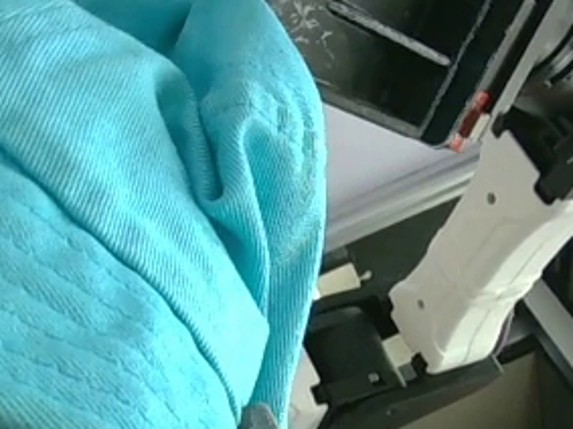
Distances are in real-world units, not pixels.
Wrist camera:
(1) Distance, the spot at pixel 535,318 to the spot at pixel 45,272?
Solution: ~489.1 cm
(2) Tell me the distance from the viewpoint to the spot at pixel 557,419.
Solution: ~436.2 cm
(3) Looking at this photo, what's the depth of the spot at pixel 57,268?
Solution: ~10.1 cm
